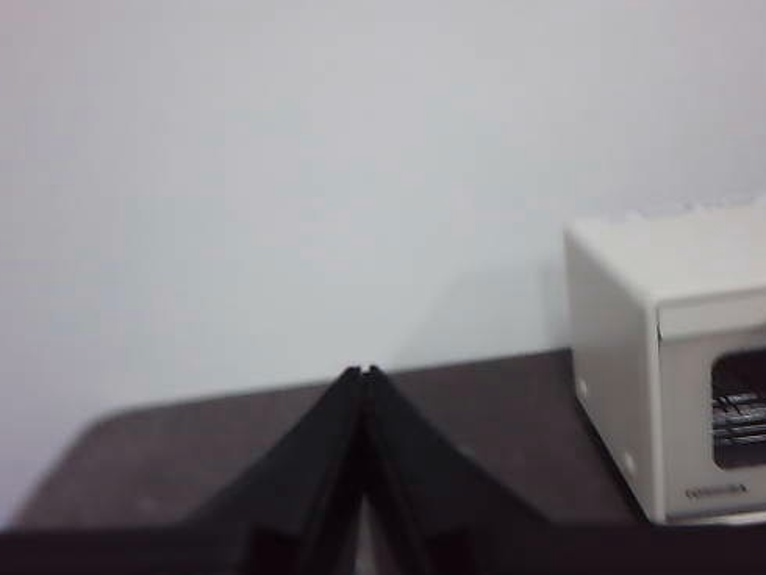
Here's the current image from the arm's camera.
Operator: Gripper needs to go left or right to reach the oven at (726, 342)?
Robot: right
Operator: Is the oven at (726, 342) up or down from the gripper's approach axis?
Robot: down
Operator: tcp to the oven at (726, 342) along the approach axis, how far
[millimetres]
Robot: 301
